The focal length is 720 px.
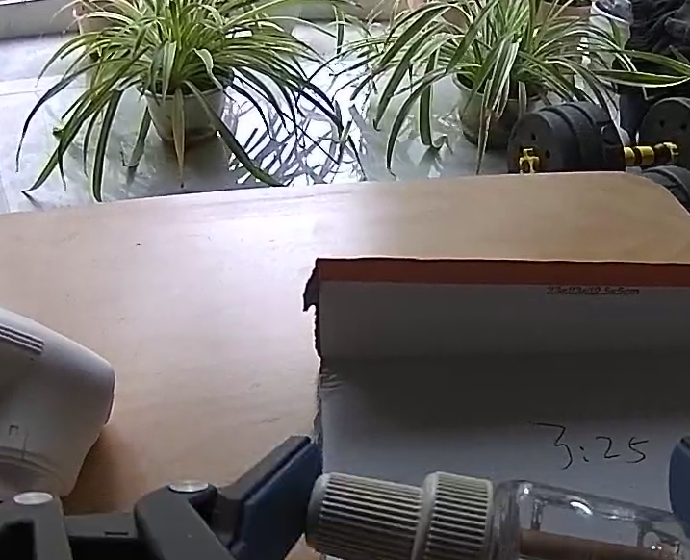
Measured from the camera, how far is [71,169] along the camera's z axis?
1.107m

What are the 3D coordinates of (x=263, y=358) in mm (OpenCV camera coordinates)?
(-34, 32, 296)

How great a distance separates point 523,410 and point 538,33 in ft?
3.378

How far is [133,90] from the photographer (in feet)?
3.795

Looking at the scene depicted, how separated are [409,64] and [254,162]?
0.284m

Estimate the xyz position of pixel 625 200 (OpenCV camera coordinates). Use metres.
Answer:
(0.164, -0.048, 0.400)

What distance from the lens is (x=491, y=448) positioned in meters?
0.255

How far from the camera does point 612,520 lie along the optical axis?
12.1 centimetres

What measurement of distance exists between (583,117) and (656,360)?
0.752 metres

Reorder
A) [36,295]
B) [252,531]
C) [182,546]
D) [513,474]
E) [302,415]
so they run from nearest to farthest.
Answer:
[182,546], [252,531], [513,474], [302,415], [36,295]

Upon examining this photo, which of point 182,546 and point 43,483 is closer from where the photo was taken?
point 182,546

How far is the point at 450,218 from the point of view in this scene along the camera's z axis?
1.239 feet

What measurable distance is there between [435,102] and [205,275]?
2.928ft

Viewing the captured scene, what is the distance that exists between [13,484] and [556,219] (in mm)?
299

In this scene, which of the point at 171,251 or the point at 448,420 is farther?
the point at 171,251

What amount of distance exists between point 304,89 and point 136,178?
1.024 feet

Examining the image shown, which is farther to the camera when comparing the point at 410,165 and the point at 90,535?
the point at 410,165

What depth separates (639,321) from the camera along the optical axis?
0.279 metres

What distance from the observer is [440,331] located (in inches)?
11.13

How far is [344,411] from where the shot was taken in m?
0.271

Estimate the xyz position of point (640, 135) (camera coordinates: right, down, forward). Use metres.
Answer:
(0.499, -0.253, 1.142)

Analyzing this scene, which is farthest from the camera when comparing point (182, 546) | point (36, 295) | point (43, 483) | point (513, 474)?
point (36, 295)

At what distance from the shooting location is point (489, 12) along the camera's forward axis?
109.2cm
